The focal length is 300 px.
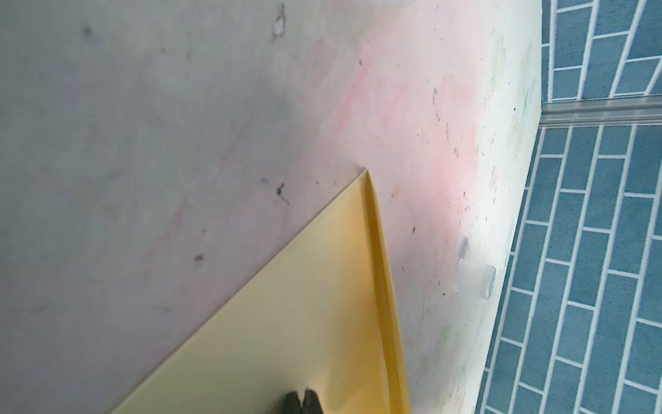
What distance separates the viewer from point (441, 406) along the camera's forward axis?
291 mm

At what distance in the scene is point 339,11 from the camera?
92 millimetres

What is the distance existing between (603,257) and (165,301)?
70.9 centimetres

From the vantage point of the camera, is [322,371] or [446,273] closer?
[322,371]

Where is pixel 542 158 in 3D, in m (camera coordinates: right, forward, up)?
(0.410, 0.648, 0.084)

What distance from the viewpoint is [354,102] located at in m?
0.10

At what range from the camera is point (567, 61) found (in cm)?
53.4

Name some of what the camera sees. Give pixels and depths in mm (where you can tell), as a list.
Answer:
- small clear cap (476,278)
- blue brick wall (623,262): 549 mm
- yellow-tan envelope (275,309): 81 mm

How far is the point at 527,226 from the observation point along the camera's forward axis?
63.1 cm

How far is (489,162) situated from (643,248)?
437mm

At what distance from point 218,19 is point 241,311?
6.0 centimetres

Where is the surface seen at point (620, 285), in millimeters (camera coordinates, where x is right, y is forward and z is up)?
(470, 542, -123)

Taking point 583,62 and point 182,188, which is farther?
point 583,62

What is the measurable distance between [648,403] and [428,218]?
23.09 inches

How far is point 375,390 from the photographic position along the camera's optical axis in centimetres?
13.3

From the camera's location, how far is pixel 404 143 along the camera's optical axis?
0.14m

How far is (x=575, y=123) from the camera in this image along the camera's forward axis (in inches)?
24.58

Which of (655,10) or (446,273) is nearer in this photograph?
(446,273)
